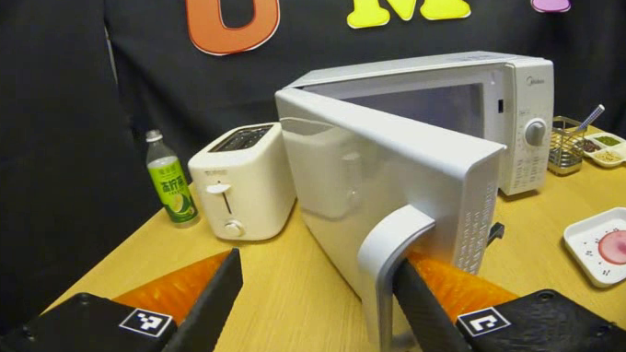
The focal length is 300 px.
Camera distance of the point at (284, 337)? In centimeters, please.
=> about 27.0 cm
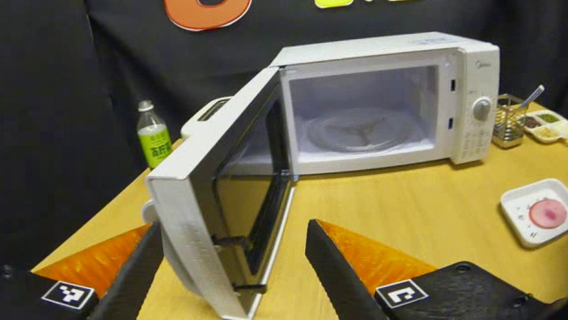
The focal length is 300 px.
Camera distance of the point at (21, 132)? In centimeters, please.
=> about 53.5 cm
